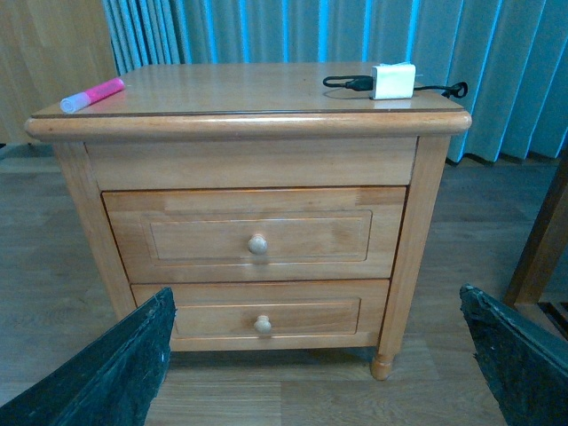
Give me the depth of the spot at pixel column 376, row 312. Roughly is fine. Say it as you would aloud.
fifty-four centimetres
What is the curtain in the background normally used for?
A curtain is normally used to block light or give privacy.
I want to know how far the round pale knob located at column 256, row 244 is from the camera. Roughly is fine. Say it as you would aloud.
forty-five centimetres
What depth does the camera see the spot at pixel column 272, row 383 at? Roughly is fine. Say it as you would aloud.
sixty-five centimetres
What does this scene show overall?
A light wooden piece of furniture with drawers stands on a grey-brown wood-look floor in front of a blue curtain. A pink and lavender cylinder lies near one end of its top, and a white block with a black cable sits near the other. Dark blue gripper fingers reach in from the lower corners.
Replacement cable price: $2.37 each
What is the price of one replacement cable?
One replacement cable costs $2.37.
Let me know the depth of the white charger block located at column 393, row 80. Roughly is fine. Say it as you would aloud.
forty-one centimetres
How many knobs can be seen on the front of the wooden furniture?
There are two knobs.
